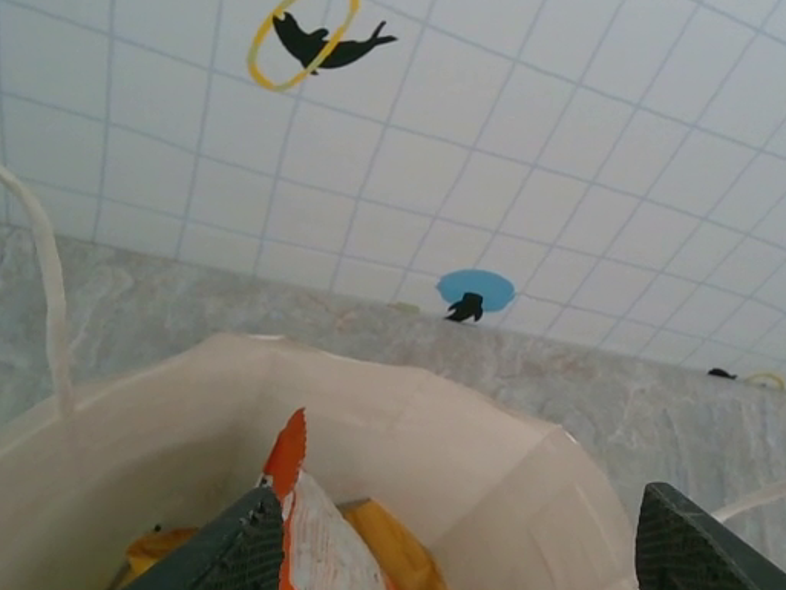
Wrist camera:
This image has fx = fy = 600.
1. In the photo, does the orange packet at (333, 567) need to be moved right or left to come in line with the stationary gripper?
Right.
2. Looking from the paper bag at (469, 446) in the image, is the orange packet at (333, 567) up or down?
Down.
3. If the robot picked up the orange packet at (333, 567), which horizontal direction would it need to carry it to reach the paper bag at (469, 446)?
Right.
